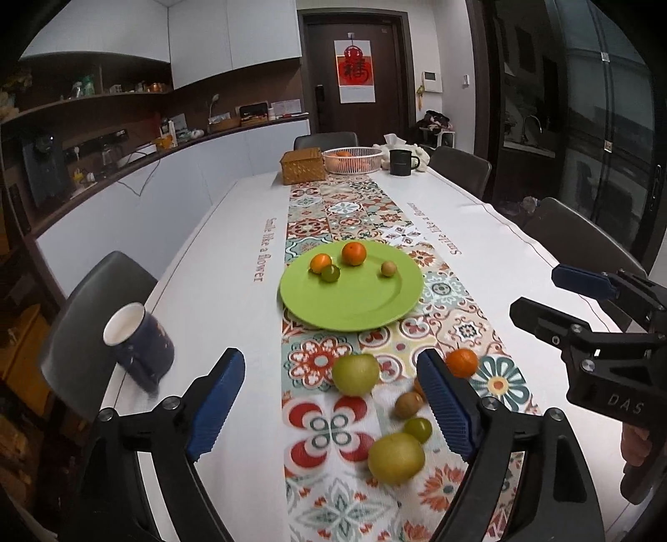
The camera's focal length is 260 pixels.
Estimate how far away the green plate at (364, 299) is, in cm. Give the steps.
Real size ≈ 21.3 cm
Edge pixels: (279, 288), (423, 284)
Size in pixels = sqrt((423 - 279)^2 + (288 - 284)^2) = 144 px
Depth = focal length * real size / size in pixels = 260 * 21.3 / 144 = 38.5 cm
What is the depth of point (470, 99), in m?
1.371
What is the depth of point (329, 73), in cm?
172.3
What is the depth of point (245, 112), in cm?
167.0
